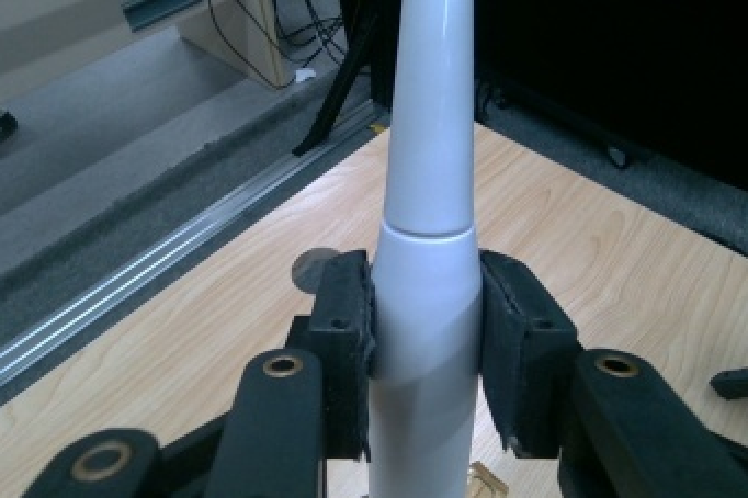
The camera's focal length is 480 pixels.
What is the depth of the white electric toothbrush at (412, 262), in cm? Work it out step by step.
Physical size ≈ 2.0 cm
Opposite edges: (374, 261), (479, 264)
Size in the image = √((479 - 374)² + (264 - 261)²) = 105 px
Depth = focal length · physical size / size in the image = 480 · 2.0 / 105 = 9.1 cm
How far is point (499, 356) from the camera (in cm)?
8.6
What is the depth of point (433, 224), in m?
0.084
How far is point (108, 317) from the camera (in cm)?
108.6
